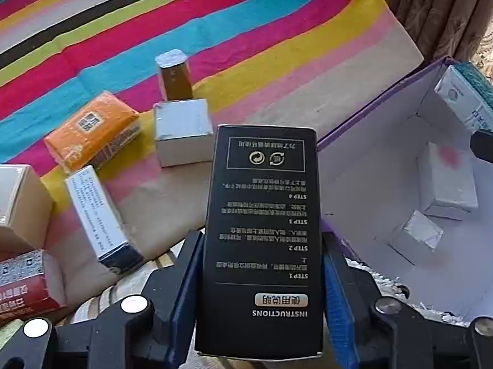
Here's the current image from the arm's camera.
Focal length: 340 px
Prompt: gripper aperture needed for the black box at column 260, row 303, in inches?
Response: 1.4 in.

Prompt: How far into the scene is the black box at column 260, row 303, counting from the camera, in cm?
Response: 9.3 cm.

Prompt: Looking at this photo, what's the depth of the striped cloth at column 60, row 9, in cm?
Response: 43.2 cm.

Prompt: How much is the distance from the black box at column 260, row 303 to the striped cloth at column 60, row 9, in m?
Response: 0.530 m.

